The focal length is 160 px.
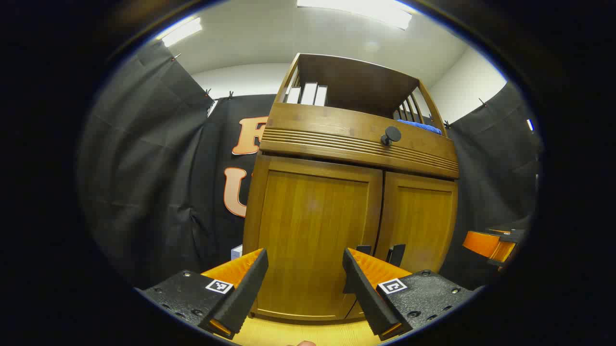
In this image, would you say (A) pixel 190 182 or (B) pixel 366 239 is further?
(A) pixel 190 182

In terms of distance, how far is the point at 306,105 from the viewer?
0.327 metres

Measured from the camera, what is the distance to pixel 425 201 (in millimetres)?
292

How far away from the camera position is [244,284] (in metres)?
0.073

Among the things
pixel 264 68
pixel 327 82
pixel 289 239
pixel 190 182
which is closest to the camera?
pixel 289 239

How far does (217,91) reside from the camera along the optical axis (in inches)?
67.71

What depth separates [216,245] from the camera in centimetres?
81.8

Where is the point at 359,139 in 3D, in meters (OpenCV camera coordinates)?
(0.112, -0.083, 0.303)

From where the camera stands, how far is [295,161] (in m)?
0.299

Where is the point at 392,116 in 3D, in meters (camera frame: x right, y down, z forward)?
(0.504, -0.388, 0.741)

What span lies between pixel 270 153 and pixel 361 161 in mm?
186

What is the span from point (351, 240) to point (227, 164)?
873 mm

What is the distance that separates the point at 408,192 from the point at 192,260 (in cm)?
117.4

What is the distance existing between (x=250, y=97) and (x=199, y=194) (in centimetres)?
86.3

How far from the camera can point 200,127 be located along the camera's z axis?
87.4 centimetres

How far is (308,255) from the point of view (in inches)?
10.84

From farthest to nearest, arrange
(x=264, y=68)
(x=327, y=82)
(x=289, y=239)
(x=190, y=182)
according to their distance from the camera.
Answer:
(x=264, y=68) > (x=190, y=182) > (x=327, y=82) > (x=289, y=239)

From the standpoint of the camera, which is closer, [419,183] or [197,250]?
[419,183]

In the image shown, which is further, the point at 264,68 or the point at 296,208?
the point at 264,68

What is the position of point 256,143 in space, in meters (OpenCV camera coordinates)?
(-0.303, -0.212, 0.894)

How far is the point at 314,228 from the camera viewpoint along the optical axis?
28.4 centimetres

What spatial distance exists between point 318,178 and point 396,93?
0.695m

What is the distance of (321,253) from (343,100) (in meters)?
0.801
